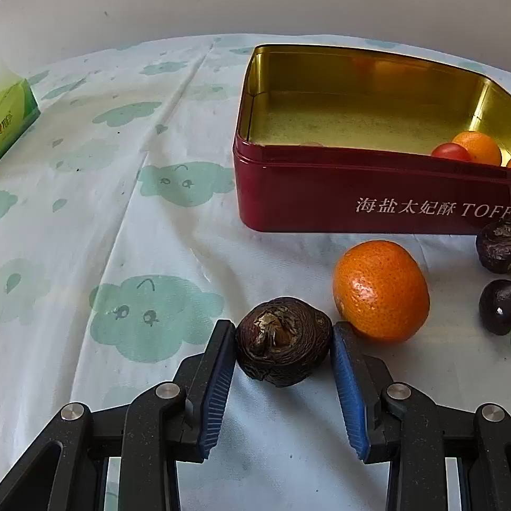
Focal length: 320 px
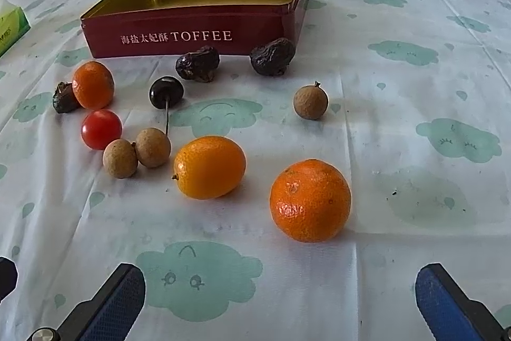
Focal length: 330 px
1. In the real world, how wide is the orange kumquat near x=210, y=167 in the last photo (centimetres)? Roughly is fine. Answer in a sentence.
The span of the orange kumquat near x=210, y=167 in the last photo from edge to edge is 4 cm.
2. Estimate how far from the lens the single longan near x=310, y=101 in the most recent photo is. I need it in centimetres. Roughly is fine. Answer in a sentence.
The single longan near x=310, y=101 in the most recent photo is at a depth of 21 cm.
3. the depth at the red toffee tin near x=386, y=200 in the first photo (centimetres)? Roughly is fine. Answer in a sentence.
Looking through the camera, the red toffee tin near x=386, y=200 in the first photo is about 15 cm away.
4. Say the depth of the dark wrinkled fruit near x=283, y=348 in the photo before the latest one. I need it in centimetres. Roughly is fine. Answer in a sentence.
The distance from the camera to the dark wrinkled fruit near x=283, y=348 in the photo before the latest one is 11 cm.
